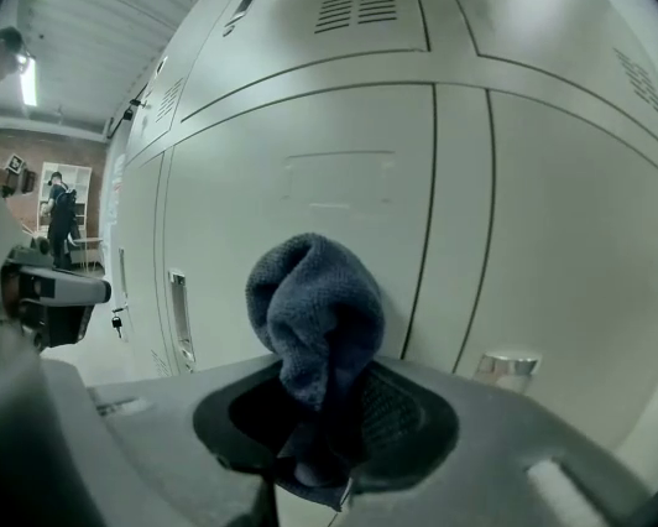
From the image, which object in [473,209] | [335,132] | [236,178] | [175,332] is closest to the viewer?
[473,209]

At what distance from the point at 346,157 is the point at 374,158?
0.052 ft

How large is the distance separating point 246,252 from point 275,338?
0.08 m

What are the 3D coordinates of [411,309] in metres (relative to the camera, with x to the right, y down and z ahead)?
(0.044, 0.025, 0.095)

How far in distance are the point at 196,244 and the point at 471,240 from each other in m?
0.21

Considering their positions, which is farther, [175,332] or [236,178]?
[175,332]

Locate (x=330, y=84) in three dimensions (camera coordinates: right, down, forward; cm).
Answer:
(0.1, -11.7, 9.4)

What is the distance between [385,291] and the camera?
0.10 meters

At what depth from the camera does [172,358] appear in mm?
224

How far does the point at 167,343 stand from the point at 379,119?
0.37m

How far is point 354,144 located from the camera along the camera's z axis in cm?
9.4

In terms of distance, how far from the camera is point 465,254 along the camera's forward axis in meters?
0.08

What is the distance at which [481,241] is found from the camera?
77 mm

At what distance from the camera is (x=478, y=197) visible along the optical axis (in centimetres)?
7.5

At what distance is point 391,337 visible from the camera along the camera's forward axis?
3.95 inches

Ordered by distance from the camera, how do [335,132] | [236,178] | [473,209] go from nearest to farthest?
[473,209] → [335,132] → [236,178]

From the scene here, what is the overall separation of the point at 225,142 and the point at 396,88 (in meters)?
0.14

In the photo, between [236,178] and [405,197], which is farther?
[236,178]

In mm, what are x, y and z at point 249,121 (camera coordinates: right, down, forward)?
(-64, -112, 120)

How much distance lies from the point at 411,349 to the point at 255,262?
4.58 inches

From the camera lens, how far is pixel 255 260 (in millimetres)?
130

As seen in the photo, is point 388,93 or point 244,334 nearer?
point 388,93

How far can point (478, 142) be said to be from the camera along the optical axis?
7.0cm
